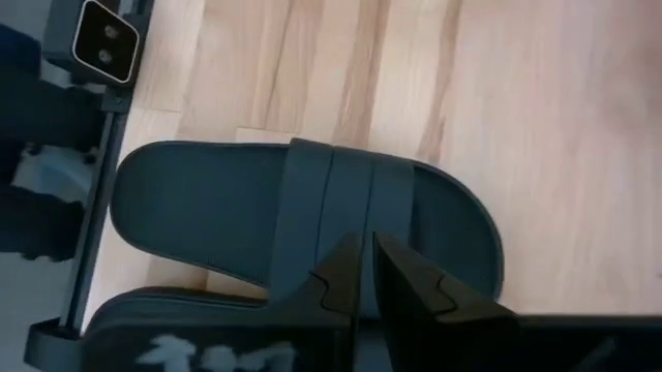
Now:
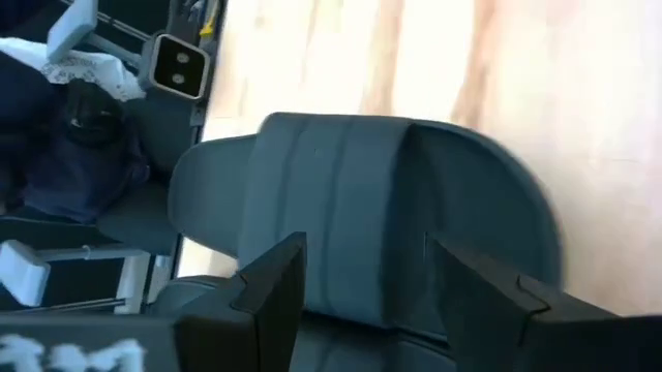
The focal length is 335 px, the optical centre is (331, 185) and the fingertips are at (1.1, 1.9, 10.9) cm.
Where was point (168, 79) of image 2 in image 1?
[93, 54]
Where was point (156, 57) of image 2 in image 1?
[80, 25]
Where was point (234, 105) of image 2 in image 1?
[178, 99]
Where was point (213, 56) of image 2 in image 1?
[142, 35]
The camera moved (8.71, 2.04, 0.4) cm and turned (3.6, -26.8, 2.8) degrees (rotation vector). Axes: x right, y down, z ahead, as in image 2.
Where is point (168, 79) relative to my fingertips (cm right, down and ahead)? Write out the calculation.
In image 1: (93, 54)
Lens distortion: small
Without the rotation = (93, 54) rotated by (-3.6, 26.8, -2.8) degrees = (278, 105)
Disparity in x = 278 - 168 = 110 px
Pixels from centre = 278 - 331 = -53 px
Depth = (focal length * move right - pixels from centre * move ahead) / disparity = (335 * 8.71 - (-53) * 0.4) / 110 = (2917.85 - (-21.2)) / 110 = 2939.05 / 110 = 26.7 cm
Right of the camera: about -13.1 cm
Down from the camera: about -8.6 cm
From the fingertips = (right, down, depth) - fingertips = (-13.1, -8.6, 26.7) - (1.1, 1.9, 10.9) = (-14.2, -10.5, 15.8) cm
Would closing now pinch that exact spot? no
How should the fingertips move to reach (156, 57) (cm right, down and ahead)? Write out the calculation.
In image 1: (80, 25)
Lens distortion: small
Without the rotation = (80, 25) rotated by (-3.6, 26.8, -2.8) degrees = (269, 84)
Disparity in x = 269 - 156 = 113 px
Pixels from centre = 269 - 331 = -62 px
Depth = (focal length * move right - pixels from centre * move ahead) / disparity = (335 * 8.71 - (-62) * 0.4) / 113 = (2917.85 - (-24.8)) / 113 = 2942.65 / 113 = 26.0 cm
Right of the camera: about -13.7 cm
Down from the camera: about -10.1 cm
From the fingertips = (right, down, depth) - fingertips = (-13.7, -10.1, 26.0) - (1.1, 1.9, 10.9) = (-14.8, -12.0, 15.1) cm
Would closing now pinch that exact spot? no
